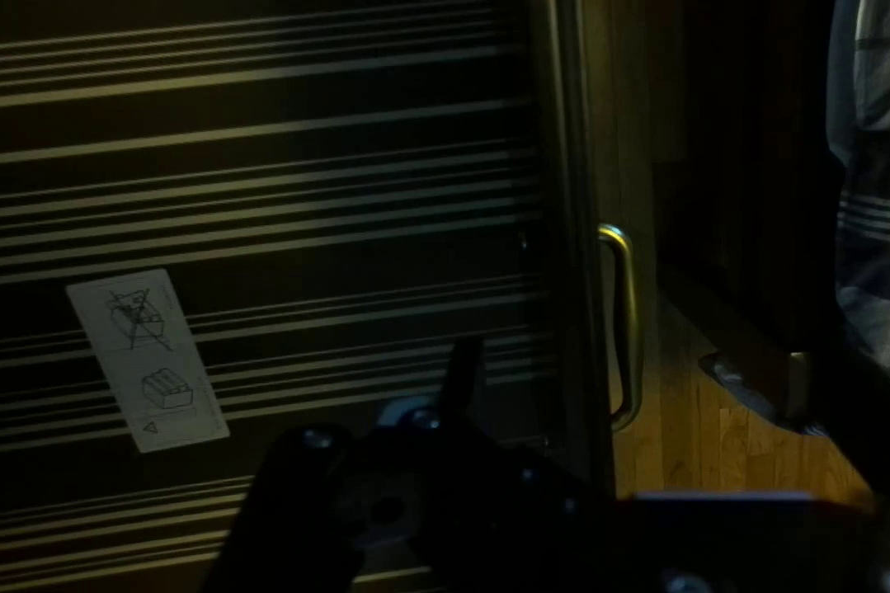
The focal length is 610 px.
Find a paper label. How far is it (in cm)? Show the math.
Location: (128, 310)
Endpoints: (115, 277), (181, 444)
Size in pixels = √((181 − 115)² + (444 − 277)²) = 180 px
Actual size ≈ 9.5 cm
Depth = focal length × actual size / size in pixels = 610 × 9.5 / 180 = 32.2 cm
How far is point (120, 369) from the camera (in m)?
0.31
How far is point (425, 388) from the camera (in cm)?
33.0
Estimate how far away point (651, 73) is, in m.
1.08
